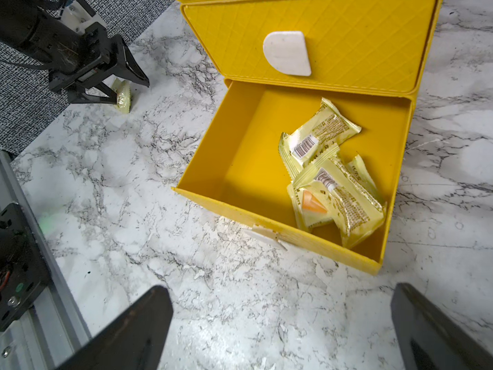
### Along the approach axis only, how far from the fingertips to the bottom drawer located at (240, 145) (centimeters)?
21.7cm more.

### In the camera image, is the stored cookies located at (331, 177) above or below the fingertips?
The stored cookies located at (331, 177) appears above the fingertips in the camera image.

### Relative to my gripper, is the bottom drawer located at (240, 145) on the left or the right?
Easy: left.

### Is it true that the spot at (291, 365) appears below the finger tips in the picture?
Yes.

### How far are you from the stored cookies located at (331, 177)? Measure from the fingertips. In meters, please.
approx 0.122m

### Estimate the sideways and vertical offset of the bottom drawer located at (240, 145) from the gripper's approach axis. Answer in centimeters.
The gripper should go 5.3cm left and 2.4cm down.

